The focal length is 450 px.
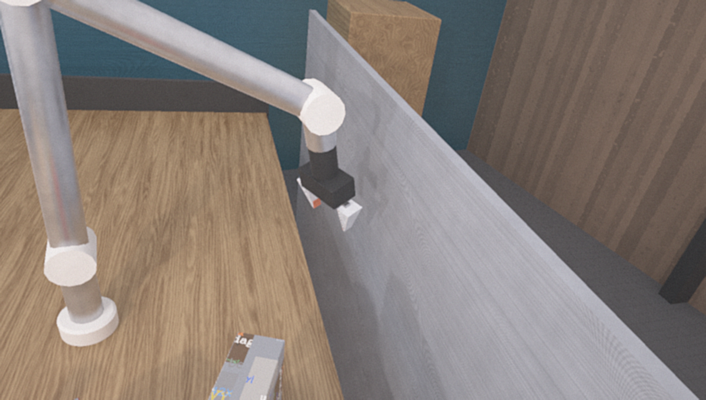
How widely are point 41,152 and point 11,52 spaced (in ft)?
0.402

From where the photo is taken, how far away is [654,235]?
2.480 m

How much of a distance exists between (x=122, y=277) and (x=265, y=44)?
78.35 inches

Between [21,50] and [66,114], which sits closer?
[21,50]

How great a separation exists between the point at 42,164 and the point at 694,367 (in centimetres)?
249.4

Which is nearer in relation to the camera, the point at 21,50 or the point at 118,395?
the point at 21,50

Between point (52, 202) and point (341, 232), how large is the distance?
73.8 centimetres

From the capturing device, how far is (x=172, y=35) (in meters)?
0.563

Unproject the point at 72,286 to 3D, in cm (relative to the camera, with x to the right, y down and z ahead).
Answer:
(-42.7, 13.1, 69.1)

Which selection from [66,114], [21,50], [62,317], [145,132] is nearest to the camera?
[21,50]

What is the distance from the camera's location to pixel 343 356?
4.192 feet

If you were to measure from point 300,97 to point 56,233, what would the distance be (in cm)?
39.5

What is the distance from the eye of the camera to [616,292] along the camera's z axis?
2376 mm

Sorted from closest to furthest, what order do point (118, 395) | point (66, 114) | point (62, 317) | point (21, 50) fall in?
point (21, 50) → point (66, 114) → point (118, 395) → point (62, 317)

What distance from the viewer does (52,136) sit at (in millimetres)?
573

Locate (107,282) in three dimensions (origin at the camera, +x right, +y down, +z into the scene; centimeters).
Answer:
(-46.7, 15.6, 86.6)

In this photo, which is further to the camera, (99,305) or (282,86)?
(99,305)

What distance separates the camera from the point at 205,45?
0.586 m

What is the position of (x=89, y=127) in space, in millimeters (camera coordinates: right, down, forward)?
(-814, -223, 1405)

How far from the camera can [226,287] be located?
2.921 feet

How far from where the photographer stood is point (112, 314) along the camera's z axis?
2.491 ft

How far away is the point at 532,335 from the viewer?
489 millimetres

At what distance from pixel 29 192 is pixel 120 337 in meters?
0.557
